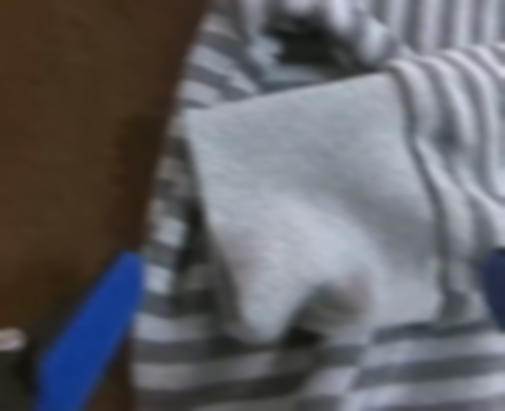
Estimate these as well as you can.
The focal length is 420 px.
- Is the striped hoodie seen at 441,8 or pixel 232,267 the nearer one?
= pixel 232,267
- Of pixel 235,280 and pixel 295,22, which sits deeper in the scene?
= pixel 295,22
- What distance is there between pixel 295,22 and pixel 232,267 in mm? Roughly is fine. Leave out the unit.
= 103
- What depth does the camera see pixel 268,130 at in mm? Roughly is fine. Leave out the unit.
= 139
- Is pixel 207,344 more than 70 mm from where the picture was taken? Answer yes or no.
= Yes.
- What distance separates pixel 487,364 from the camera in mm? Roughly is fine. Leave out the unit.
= 142
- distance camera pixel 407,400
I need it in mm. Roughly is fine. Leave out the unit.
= 145
